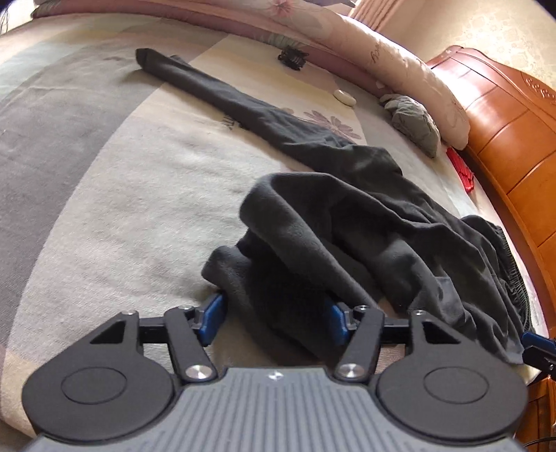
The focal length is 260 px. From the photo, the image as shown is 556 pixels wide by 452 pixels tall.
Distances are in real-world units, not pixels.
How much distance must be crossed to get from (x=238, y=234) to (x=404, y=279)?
0.457ft

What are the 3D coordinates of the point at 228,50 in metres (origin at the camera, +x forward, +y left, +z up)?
(0.479, 0.107, 0.423)

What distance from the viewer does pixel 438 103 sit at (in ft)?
2.437

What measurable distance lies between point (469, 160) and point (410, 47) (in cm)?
162.7

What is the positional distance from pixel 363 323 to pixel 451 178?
0.709 meters

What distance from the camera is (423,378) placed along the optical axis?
5.2 centimetres

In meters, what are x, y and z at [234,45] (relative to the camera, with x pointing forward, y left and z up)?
(0.529, 0.105, 0.487)

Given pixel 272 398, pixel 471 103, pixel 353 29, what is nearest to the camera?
pixel 272 398

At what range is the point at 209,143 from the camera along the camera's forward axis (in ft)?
0.806

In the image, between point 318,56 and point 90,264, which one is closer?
point 90,264

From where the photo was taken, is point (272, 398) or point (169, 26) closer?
point (272, 398)

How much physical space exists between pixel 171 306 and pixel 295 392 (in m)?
0.114

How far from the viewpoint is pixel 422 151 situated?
1.940 feet

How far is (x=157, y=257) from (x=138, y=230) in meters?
0.025

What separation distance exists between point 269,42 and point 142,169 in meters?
0.717

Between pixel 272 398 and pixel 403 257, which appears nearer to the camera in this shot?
pixel 272 398

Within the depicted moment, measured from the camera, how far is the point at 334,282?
0.133 meters

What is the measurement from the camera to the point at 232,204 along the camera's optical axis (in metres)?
0.211

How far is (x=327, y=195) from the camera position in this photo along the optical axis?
0.589 feet

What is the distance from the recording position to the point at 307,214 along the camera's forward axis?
173 millimetres

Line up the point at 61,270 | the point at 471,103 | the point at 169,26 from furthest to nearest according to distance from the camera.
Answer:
the point at 471,103
the point at 169,26
the point at 61,270

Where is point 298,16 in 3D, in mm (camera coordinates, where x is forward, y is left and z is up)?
(553, -68, 638)

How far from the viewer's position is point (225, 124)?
0.277m
